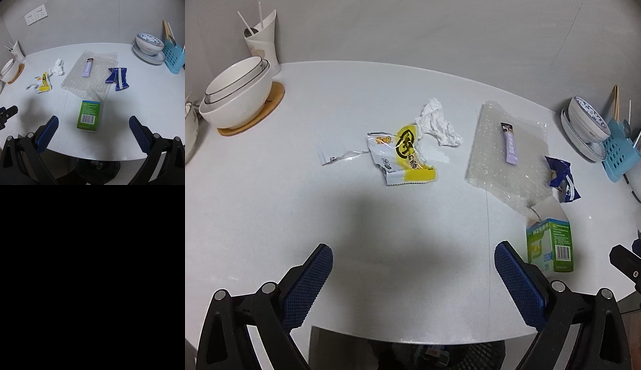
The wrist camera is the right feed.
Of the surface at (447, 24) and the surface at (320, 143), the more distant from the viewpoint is the surface at (447, 24).
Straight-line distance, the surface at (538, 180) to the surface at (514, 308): 22.8 centimetres.
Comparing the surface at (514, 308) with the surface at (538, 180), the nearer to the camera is the surface at (514, 308).
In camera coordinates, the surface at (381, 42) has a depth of 40.1 centimetres.
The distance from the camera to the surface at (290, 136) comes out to 29.3 centimetres.
